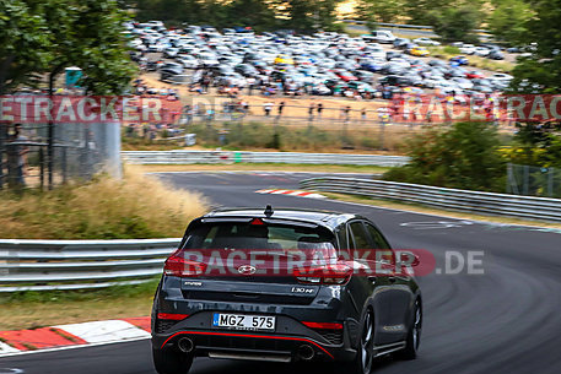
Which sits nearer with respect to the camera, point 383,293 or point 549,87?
point 383,293

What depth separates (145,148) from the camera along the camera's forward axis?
62.4 m

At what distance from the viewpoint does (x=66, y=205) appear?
63.3 feet

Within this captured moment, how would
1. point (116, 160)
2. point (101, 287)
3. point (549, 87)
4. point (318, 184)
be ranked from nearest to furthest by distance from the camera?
point (101, 287), point (116, 160), point (549, 87), point (318, 184)

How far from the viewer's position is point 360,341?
1001cm

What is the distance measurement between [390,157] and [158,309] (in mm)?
53971

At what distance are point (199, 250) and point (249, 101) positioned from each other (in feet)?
228

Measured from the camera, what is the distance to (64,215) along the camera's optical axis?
1884cm

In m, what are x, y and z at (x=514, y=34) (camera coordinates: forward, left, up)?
(42.62, -8.77, 5.69)

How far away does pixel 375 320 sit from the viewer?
10.6m

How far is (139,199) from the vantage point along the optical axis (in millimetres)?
20699

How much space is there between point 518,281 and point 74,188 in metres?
7.93

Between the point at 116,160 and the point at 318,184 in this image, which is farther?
the point at 318,184

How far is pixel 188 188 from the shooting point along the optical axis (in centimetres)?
4596

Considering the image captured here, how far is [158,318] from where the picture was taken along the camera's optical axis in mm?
9977

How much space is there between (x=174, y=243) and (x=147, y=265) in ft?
1.86

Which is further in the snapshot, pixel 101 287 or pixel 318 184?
pixel 318 184

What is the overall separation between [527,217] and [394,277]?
25497mm

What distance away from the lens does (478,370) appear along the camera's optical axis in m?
10.9

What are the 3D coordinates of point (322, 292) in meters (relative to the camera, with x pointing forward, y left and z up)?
(9.77, -0.35, -0.89)

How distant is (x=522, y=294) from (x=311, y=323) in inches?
352

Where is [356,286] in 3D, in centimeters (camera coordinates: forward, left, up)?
(1013, -67, -87)

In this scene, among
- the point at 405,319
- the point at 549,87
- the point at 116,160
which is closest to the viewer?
the point at 405,319
